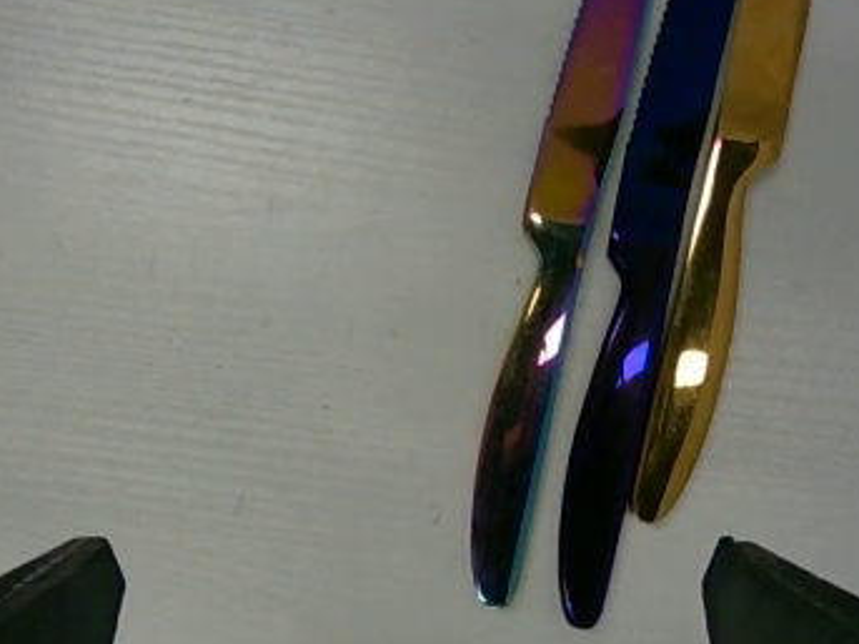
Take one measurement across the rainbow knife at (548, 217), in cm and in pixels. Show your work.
Physical size: about 1.7 cm
Edges: (525, 212), (588, 227)
Apparent size = sqrt((588 - 525)^2 + (227 - 212)^2) = 65 px
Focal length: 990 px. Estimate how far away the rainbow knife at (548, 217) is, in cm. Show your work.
Depth = focal length * physical size / apparent size = 990 * 1.7 / 65 = 25.9 cm
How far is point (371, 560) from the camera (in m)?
0.27
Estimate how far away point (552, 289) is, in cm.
26.6
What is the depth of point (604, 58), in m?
0.26
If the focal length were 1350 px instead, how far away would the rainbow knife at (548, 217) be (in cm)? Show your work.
Depth = focal length * physical size / apparent size = 1350 * 1.7 / 65 = 35.3 cm
